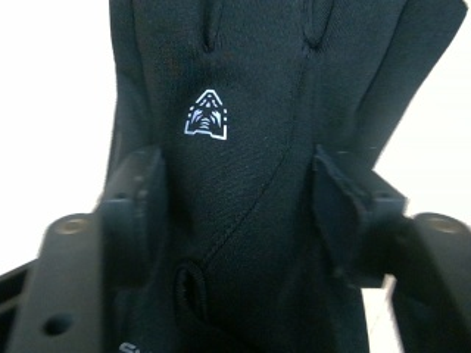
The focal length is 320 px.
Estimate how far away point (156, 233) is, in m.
0.085
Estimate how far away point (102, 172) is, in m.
0.110
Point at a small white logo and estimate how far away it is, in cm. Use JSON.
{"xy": [205, 121], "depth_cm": 9.0}
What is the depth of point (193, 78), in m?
0.089
